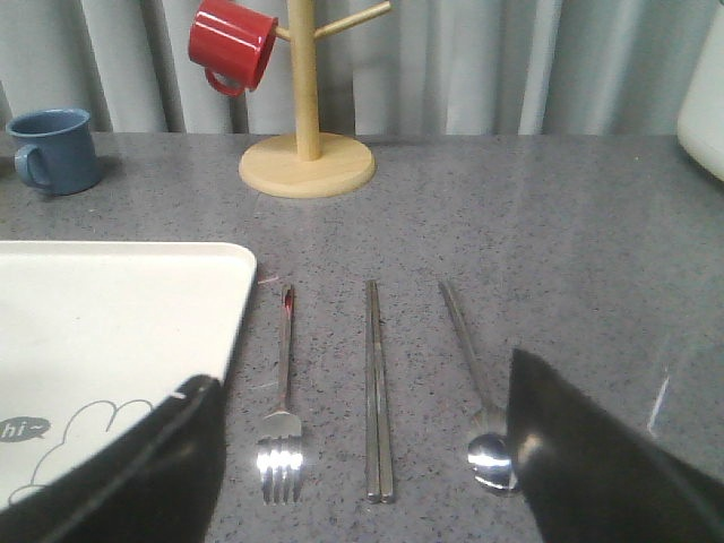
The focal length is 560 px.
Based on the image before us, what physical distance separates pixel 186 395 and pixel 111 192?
52.5 centimetres

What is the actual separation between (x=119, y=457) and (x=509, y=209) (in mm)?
497

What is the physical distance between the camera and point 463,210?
1.761ft

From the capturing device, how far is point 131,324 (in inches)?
15.77

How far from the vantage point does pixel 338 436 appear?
32.2 centimetres

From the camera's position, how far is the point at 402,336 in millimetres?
391

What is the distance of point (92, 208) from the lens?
0.54 metres

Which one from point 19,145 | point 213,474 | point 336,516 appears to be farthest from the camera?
point 19,145

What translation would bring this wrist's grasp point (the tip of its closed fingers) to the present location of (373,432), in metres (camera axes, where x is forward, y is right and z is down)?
(0.207, 0.006, 0.069)

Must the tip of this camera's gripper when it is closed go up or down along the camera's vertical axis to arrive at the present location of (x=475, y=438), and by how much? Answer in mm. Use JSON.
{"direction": "down", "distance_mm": 71}

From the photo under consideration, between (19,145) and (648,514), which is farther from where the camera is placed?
(19,145)

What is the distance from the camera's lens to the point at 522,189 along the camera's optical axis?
1.883 feet

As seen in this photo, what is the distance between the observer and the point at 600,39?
2.117ft

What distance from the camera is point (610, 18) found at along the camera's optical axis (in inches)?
24.73

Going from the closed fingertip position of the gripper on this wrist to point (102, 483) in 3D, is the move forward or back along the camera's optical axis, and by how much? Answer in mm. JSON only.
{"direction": "back", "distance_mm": 41}

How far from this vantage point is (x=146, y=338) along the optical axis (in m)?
0.39

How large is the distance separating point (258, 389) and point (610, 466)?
11.70 inches

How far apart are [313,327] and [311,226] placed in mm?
140

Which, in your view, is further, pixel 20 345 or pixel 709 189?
pixel 709 189

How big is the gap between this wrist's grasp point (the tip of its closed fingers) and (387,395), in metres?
0.24

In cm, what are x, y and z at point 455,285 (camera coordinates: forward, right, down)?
(43.9, 7.6, 2.1)

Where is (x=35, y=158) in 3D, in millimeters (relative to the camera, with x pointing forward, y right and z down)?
(539, -309, -95)

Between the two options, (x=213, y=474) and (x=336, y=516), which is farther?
(x=336, y=516)

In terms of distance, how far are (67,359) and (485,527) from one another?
280mm

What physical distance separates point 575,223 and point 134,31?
21.48 inches

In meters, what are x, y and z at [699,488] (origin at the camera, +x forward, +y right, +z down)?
(0.070, 0.043, 0.029)

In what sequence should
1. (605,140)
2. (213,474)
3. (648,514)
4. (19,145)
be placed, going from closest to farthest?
1. (648,514)
2. (213,474)
3. (19,145)
4. (605,140)
